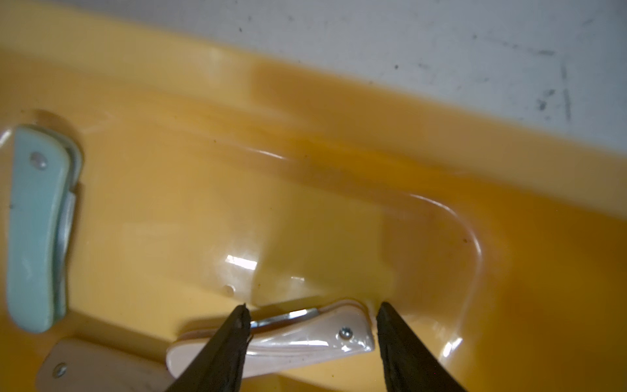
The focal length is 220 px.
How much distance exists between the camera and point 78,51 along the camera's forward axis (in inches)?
3.42

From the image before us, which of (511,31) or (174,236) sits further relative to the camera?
(174,236)

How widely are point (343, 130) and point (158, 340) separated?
0.138 m

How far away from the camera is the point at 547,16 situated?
0.073m

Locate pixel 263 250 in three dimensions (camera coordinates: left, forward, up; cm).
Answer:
(2.1, 9.9, -2.4)

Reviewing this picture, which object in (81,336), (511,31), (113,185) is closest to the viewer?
(511,31)

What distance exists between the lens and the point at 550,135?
8.1 cm

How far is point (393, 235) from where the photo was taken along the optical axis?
0.092 metres

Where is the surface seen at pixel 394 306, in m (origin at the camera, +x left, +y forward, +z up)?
(-0.038, 0.099, -0.048)

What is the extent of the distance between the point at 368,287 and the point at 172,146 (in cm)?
10.2

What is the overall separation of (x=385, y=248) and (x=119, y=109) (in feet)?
0.406

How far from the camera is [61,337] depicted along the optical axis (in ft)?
0.391

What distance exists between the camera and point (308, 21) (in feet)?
0.261

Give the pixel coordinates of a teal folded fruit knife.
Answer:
(33, 230)

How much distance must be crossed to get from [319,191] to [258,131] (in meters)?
0.034

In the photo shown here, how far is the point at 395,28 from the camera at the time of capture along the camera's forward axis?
0.254 ft

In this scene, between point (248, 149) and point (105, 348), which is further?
point (105, 348)

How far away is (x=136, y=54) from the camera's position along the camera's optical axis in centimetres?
8.6
